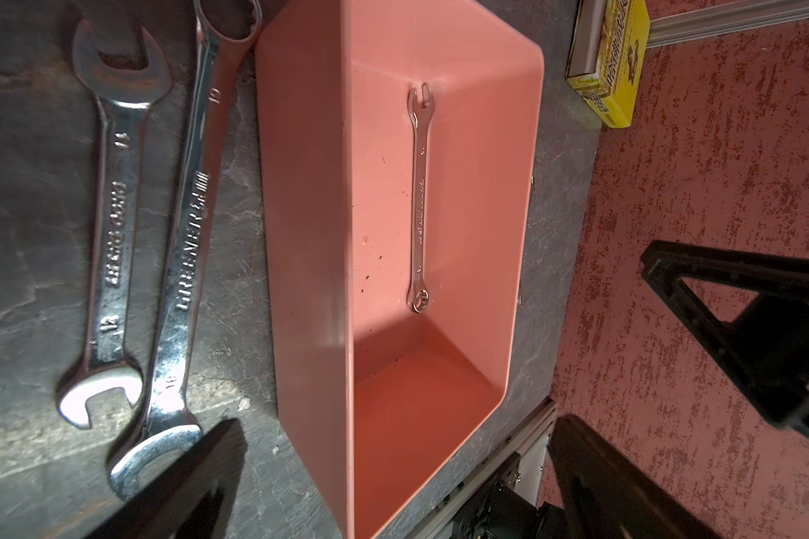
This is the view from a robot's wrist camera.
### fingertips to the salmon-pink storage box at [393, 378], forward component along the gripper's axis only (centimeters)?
12.9 cm

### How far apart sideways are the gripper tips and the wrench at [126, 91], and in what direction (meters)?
left: 0.105 m

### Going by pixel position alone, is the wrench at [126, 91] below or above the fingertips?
above

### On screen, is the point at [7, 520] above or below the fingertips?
below

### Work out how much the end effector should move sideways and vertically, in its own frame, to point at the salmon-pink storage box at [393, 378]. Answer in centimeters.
left: 0.3 cm and down: 12.1 cm

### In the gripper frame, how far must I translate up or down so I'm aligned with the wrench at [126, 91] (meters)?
up: 0.083 m

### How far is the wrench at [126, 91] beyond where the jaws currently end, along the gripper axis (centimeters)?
7.4 cm

